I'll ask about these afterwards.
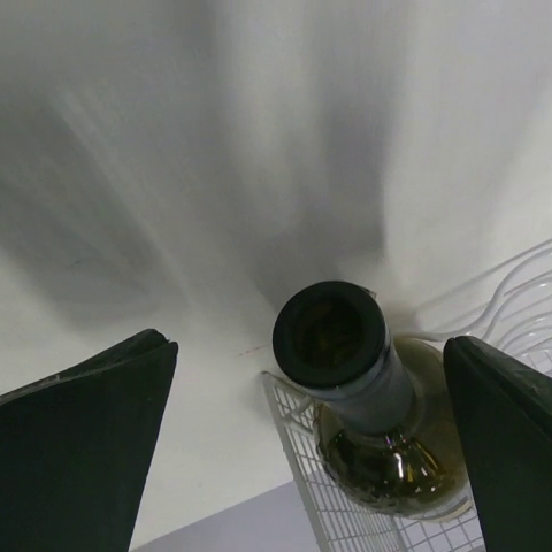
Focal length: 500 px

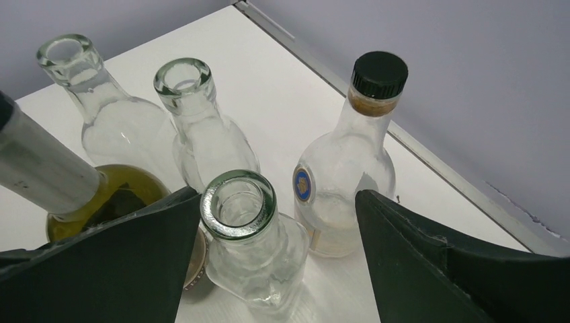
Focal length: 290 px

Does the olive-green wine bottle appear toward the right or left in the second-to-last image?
right

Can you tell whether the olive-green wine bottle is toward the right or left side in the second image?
left

